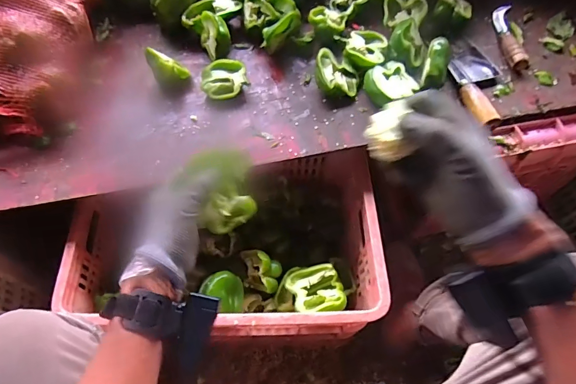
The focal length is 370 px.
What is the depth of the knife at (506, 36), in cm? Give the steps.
Opposite edges: (499, 7), (520, 72)
Actual span parallel to the image plane ≈ 12.7 cm
Apparent span = √((520 - 499)² + (72 - 7)²) = 68 px
Distance = focal length × actual span / apparent span = 370 × 12.7 / 68 = 69.1 cm
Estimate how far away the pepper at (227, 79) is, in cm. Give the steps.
Opposite edges: (200, 82), (249, 82)
Actual span parallel to the image plane ≈ 8.7 cm
Apparent span = 249 - 200 = 49 px
Distance = focal length × actual span / apparent span = 370 × 8.7 / 49 = 65.7 cm
